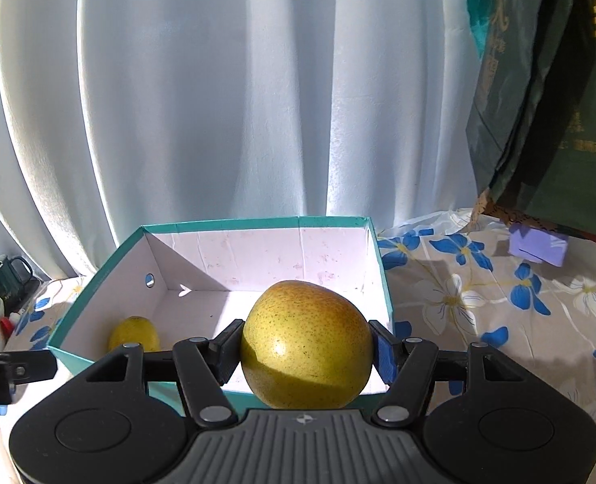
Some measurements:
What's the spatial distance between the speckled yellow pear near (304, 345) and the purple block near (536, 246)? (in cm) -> 34.3 centimetres
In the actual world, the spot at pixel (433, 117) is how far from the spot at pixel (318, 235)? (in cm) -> 25.5 centimetres
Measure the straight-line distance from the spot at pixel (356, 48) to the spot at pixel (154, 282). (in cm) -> 41.2 centimetres
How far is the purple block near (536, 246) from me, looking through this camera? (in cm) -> 28.3 centimetres
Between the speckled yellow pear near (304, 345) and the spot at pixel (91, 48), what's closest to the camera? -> The speckled yellow pear near (304, 345)
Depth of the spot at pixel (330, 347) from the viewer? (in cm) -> 9.8 centimetres
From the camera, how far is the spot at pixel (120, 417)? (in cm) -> 4.7 centimetres
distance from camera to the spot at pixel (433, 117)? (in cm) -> 38.6 centimetres
